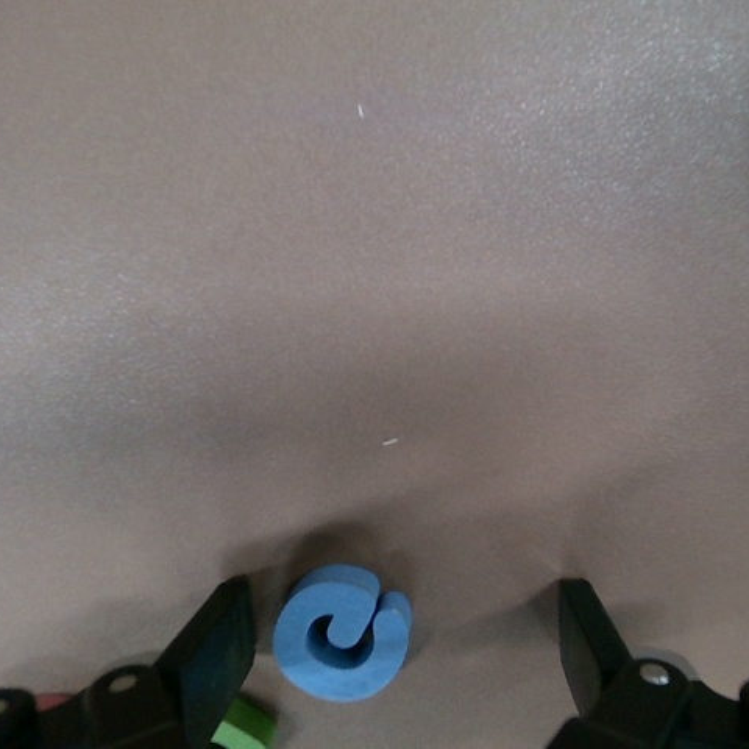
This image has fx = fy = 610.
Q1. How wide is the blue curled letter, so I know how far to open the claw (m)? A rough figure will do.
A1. 0.03 meters.

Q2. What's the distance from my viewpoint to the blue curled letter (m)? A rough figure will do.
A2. 0.14 meters.

